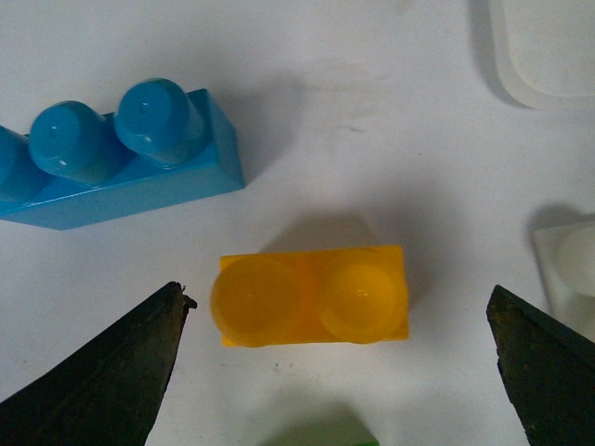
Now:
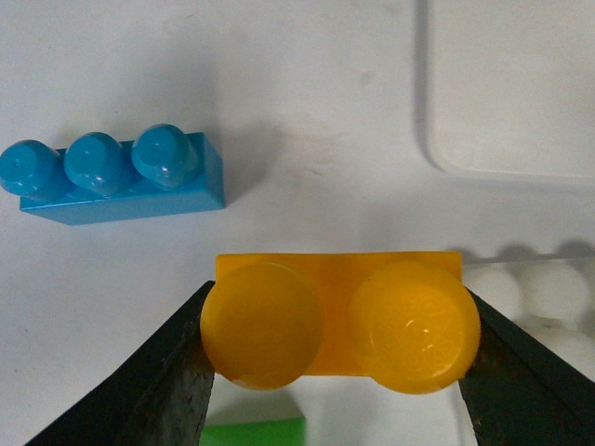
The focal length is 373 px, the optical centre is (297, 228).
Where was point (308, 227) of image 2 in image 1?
[352, 199]
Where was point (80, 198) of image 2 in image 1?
[60, 192]
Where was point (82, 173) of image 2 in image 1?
[52, 156]
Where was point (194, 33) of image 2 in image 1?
out of view
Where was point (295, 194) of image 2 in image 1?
[331, 160]
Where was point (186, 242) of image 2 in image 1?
[202, 234]
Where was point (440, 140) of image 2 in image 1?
[516, 65]
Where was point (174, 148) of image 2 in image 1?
[168, 107]
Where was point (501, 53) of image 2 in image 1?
out of view
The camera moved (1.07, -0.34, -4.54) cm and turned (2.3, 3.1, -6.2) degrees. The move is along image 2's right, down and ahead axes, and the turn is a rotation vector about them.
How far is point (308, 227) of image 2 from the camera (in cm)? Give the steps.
Same point in image 1: (352, 199)
Lens distortion: small
Corrected for the turn = (352, 199) rotated by (-2.3, -3.1, 6.2) degrees = (333, 219)
Shift in x = 333 - 308 = 25 px
Pixels from centre = 333 - 297 = 36 px
Depth = (focal length * move right - pixels from centre * move ahead) / shift = (373 * 1.07 - 36 * (-4.54)) / 25 = (399.11 - (-163.44)) / 25 = 562.55 / 25 = 22.5 cm
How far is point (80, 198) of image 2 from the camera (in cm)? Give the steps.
Same point in image 1: (60, 192)
Lens distortion: small
Corrected for the turn = (60, 192) rotated by (-2.3, -3.1, 6.2) degrees = (37, 179)
Shift in x = 37 - 80 = -43 px
Pixels from centre = 37 - 297 = -260 px
Depth = (focal length * move right - pixels from centre * move ahead) / shift = (373 * 1.07 - (-260) * (-4.54)) / (-43) = (399.11 - 1180.4) / (-43) = -781.29 / (-43) = 18.2 cm
